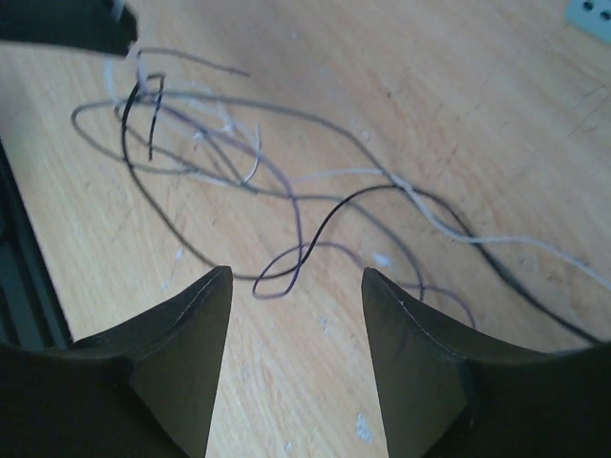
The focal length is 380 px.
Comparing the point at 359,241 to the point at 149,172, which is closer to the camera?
the point at 359,241

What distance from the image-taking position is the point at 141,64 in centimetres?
39.0

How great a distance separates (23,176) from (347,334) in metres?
0.363

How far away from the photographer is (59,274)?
1.107 ft

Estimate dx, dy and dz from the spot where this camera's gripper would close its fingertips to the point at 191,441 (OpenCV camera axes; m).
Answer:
(-0.025, 0.038, -0.050)

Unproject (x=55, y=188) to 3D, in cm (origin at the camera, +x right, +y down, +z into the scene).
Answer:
(-24.9, -4.3, 36.7)

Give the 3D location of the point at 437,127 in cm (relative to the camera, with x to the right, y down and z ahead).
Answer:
(10.4, -8.4, 30.0)

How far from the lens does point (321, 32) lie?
0.352 metres

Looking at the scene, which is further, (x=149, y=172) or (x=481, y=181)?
(x=149, y=172)

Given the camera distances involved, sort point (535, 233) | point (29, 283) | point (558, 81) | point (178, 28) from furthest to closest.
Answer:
point (178, 28) → point (29, 283) → point (558, 81) → point (535, 233)

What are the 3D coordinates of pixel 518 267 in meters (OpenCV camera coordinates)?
(0.146, 0.025, 0.258)

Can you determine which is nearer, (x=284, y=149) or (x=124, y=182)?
(x=284, y=149)

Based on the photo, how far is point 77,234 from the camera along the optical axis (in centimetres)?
34.6

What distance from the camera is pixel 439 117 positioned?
0.302 meters

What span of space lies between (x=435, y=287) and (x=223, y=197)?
186 millimetres

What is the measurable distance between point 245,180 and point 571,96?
0.869 feet

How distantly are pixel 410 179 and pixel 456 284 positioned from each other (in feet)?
0.285

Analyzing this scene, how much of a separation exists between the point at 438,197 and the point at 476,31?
15.5 cm

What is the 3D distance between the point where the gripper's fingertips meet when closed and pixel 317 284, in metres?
0.138

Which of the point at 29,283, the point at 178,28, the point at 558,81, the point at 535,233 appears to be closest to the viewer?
the point at 535,233

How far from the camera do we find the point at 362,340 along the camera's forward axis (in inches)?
10.48

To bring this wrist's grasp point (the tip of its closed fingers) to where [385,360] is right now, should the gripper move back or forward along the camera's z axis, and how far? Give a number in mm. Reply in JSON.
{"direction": "back", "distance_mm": 39}

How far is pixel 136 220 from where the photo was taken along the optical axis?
0.336 m

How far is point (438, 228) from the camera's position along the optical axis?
0.277m

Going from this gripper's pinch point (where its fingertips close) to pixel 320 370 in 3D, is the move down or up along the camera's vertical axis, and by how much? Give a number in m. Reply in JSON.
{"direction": "down", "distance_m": 0.081}

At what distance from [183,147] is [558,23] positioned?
335 mm

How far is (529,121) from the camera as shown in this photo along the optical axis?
0.935 ft
